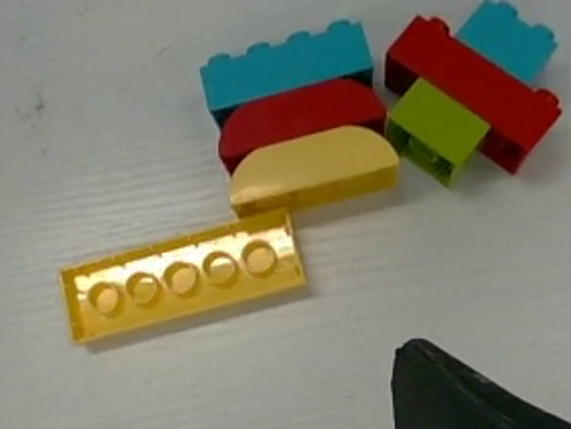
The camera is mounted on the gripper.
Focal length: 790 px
To tow the lime green lego at 435,131 over to the cyan lego at 265,71, which way should the robot drag it, right or left?
1. left
2. right

1

Would it be false to say the lime green lego at 435,131 is to the right of the cyan lego at 265,71 from the camera's view?
1. yes
2. no

2

